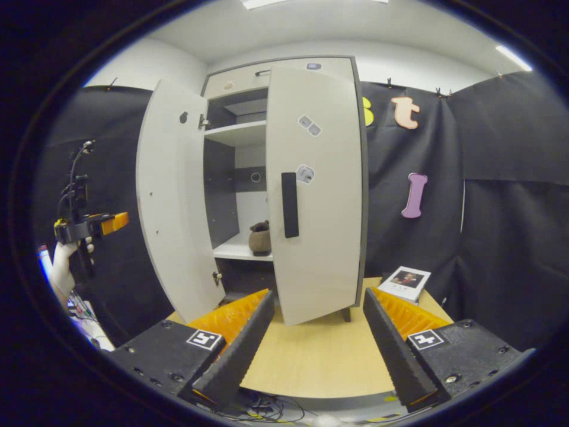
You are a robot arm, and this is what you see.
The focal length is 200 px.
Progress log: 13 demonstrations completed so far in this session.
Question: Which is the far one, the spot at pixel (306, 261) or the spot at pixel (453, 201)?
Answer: The spot at pixel (453, 201), I'd say.

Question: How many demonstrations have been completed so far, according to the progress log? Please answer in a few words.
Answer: 13 demonstrations

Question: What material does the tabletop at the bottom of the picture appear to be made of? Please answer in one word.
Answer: Wood

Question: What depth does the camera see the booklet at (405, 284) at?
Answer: Close to 0.648 meters.

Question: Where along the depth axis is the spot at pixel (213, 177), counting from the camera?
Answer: It's 0.640 meters away.

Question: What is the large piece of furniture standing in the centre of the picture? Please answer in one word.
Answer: Cabinet

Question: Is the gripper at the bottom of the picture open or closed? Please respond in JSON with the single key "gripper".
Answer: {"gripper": "open"}

